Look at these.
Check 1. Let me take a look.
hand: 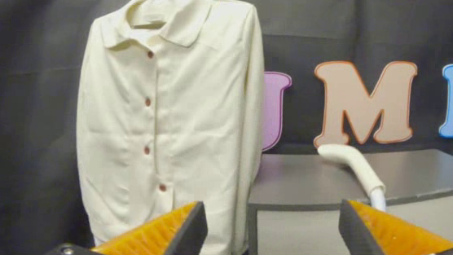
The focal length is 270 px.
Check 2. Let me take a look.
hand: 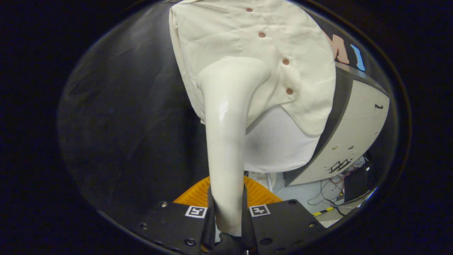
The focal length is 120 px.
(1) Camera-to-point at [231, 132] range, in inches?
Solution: 3.6 inches
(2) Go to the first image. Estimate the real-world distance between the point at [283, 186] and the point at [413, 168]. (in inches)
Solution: 12.6 inches
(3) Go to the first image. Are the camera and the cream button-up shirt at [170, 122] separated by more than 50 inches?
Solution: No
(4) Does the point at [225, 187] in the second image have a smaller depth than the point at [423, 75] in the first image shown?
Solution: Yes
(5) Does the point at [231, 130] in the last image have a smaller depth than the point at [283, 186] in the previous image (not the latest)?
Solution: Yes
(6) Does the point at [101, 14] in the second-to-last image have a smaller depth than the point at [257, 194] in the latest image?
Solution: No
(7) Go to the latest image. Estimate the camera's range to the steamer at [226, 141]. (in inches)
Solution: 3.6 inches
